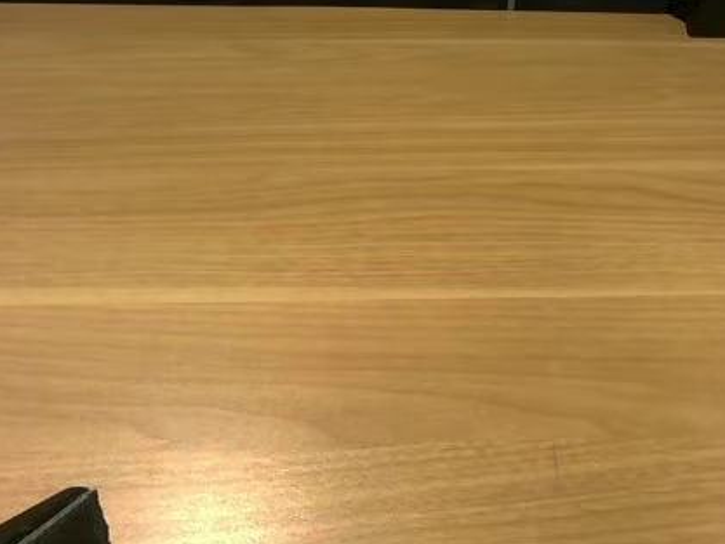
viewer distance to pixel (685, 404) - 258 millimeters
distance camera to pixel (272, 256) - 333 millimeters
estimated depth of pixel (699, 169) - 386 millimeters
point-to-point distance pixel (498, 105)–pixel (272, 256) - 202 millimeters
depth reading for pixel (334, 251) - 335 millimeters
depth of pixel (26, 365) - 284 millimeters
